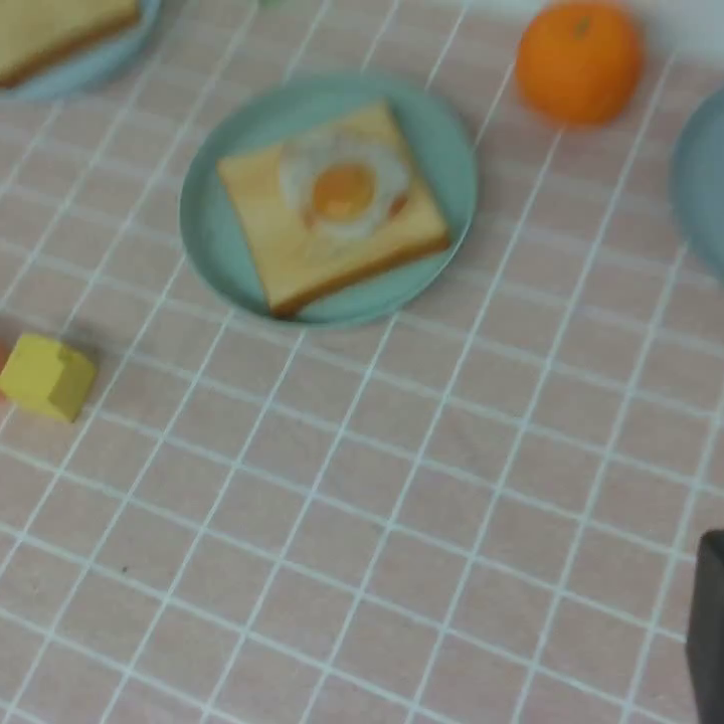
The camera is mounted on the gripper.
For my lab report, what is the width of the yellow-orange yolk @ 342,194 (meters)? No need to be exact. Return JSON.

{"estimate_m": 0.04}

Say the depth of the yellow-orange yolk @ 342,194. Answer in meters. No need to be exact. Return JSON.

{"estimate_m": 0.56}

